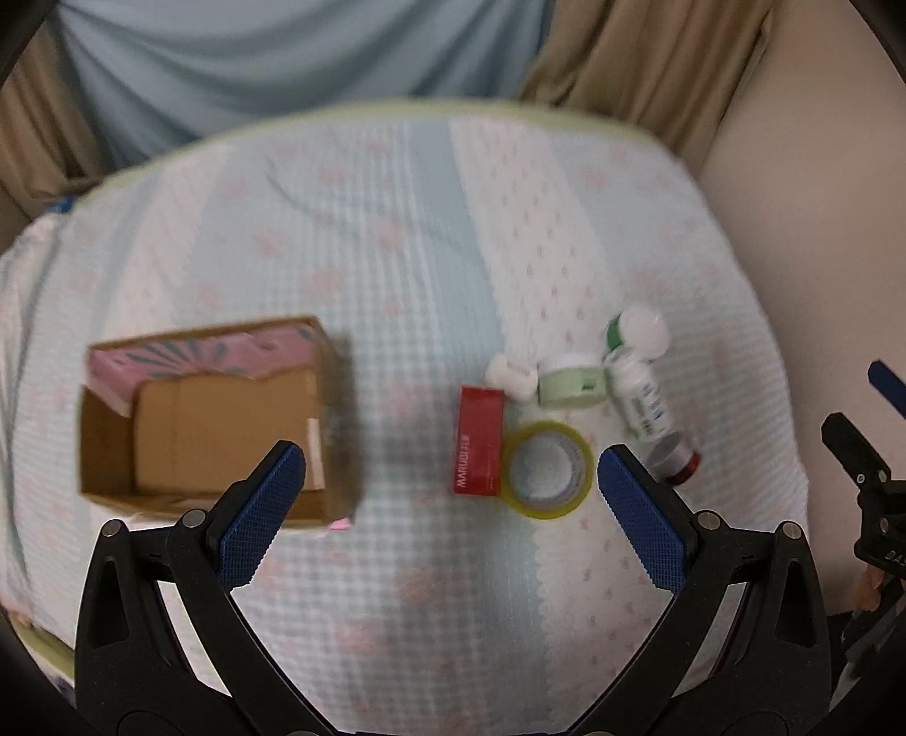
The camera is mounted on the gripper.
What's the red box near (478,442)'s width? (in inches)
~1.7 inches

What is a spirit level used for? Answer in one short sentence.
It is used to check whether a surface is level or upright.

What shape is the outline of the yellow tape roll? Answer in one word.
Round

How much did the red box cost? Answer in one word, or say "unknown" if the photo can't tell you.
Unknown

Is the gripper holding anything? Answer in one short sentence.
No, the gripper's jaws are open and empty.

